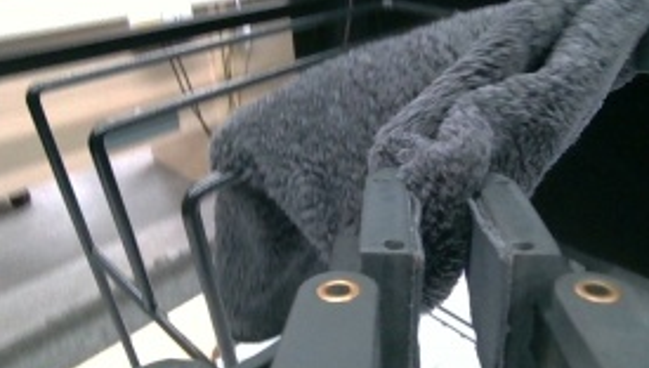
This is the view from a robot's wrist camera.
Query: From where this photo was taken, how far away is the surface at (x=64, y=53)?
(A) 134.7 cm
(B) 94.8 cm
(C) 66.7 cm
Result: B
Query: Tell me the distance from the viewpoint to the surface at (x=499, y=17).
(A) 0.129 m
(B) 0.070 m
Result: A
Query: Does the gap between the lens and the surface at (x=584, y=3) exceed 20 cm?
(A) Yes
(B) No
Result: B
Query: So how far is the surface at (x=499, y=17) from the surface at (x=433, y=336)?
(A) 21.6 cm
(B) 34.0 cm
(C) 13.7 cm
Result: B
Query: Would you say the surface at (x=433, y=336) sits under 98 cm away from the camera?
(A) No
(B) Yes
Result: B
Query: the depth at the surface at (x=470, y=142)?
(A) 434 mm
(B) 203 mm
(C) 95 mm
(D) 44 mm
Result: C
